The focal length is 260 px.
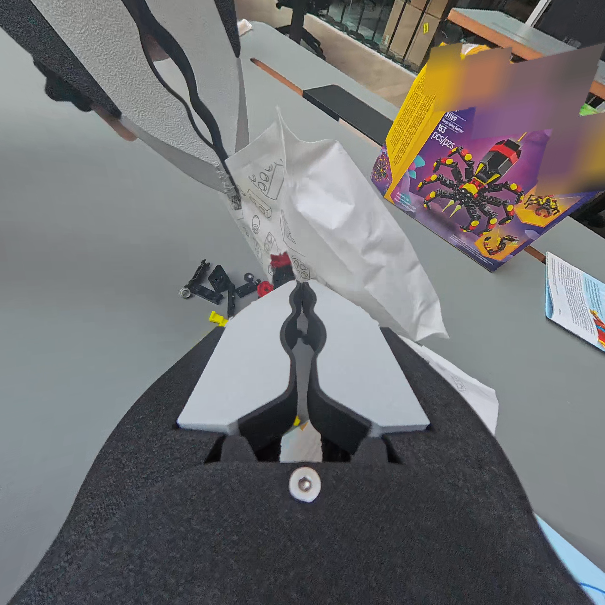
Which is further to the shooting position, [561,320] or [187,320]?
[561,320]

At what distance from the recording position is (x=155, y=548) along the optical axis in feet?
0.136

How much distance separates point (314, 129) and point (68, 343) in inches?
15.35

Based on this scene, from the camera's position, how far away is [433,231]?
0.314 metres

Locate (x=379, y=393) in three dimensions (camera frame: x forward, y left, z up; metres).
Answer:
(0.071, -0.021, -0.025)

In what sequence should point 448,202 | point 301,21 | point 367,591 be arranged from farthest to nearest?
point 301,21
point 448,202
point 367,591

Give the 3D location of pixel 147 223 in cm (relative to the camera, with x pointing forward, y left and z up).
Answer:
(23.0, 13.6, 7.0)

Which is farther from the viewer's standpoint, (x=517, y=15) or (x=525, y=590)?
(x=517, y=15)

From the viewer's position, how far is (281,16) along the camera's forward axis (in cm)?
306.9

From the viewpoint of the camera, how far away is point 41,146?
0.249 metres

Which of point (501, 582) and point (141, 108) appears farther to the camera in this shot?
point (141, 108)

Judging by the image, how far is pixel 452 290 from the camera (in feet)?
0.888

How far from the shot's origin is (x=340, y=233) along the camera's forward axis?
10.1cm

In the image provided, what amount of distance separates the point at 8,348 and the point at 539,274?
1.646 ft

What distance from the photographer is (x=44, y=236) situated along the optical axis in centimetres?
20.2

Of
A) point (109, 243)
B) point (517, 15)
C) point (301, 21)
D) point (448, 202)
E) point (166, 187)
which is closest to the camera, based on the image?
point (109, 243)

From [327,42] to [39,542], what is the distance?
4278 millimetres

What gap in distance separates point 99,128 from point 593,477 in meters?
0.549

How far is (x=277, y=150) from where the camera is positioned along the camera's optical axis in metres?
0.102

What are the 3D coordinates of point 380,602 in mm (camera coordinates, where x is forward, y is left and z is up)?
(37, -11, -43)

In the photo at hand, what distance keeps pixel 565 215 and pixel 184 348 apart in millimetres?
341

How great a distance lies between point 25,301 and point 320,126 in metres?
0.403

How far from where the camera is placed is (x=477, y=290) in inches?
11.03
